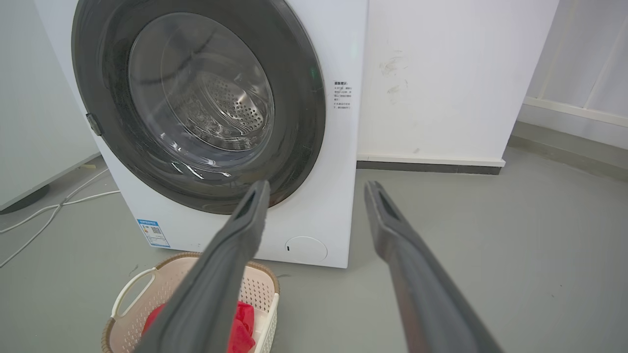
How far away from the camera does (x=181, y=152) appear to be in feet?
1.851

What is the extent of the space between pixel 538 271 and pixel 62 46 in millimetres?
1266

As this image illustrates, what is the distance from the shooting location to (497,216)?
855mm

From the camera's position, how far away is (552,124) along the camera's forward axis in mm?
1211

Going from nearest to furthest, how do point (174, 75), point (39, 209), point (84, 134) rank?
1. point (174, 75)
2. point (39, 209)
3. point (84, 134)

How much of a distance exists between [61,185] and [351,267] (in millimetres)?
1418

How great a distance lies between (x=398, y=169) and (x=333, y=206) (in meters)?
0.690

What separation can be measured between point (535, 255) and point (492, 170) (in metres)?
0.469

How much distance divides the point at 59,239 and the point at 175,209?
59.9 cm

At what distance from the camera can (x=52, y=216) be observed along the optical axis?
939 mm

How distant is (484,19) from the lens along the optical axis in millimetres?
801

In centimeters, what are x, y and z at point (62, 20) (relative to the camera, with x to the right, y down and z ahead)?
(-45.7, -28.4, 41.5)

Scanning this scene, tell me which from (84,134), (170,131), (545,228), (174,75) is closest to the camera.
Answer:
(174,75)

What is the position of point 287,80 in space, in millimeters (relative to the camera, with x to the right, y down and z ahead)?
(-38, -154, 392)

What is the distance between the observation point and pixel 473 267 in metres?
0.684

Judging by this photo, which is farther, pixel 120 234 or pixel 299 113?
pixel 120 234

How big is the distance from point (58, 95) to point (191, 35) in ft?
3.644

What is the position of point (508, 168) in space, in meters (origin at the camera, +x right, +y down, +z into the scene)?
(0.938, -0.030, 1.121)

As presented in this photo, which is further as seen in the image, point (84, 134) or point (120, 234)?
point (84, 134)

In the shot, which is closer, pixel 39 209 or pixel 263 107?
pixel 263 107

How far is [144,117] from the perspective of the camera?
52.0 cm

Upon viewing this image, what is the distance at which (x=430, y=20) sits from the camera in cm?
82.5

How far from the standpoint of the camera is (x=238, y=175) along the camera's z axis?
532mm
